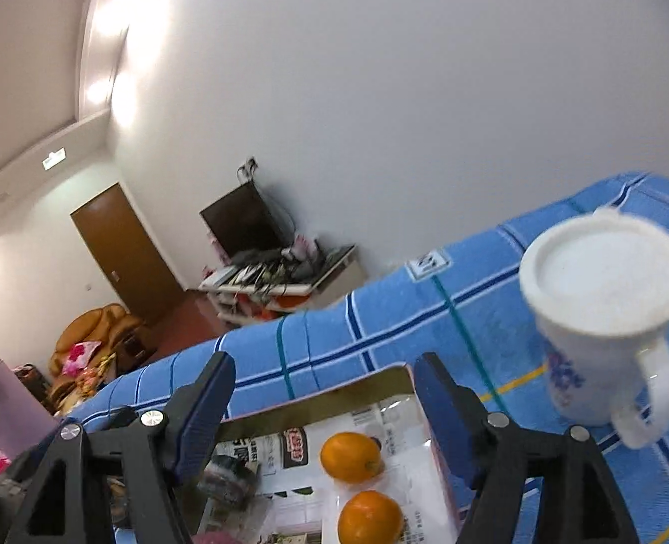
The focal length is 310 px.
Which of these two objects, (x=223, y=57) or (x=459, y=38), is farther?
(x=223, y=57)

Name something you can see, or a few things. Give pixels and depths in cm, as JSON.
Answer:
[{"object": "metal tray", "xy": [319, 403], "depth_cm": 21.8}, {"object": "blue plaid cloth", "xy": [384, 311], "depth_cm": 25.4}]

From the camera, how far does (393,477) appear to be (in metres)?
0.169

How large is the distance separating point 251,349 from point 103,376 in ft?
6.965

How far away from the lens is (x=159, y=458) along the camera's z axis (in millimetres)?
58

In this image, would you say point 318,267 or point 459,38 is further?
point 318,267

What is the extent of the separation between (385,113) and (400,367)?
1.108 metres

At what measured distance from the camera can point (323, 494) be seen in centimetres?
17.8

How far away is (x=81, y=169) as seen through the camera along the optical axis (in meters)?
3.164

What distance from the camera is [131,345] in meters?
2.750

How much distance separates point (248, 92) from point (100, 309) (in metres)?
3.408

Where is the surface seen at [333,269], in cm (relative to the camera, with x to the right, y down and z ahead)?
(-0.4, -1.1, 151.3)

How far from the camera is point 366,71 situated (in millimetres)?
989

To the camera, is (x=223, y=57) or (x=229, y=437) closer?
(x=229, y=437)

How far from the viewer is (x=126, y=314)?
10.295 feet

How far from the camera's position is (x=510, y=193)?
0.949 metres

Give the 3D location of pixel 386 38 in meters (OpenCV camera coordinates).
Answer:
(0.194, -0.828, 0.853)

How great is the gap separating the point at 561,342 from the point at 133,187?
444.1cm
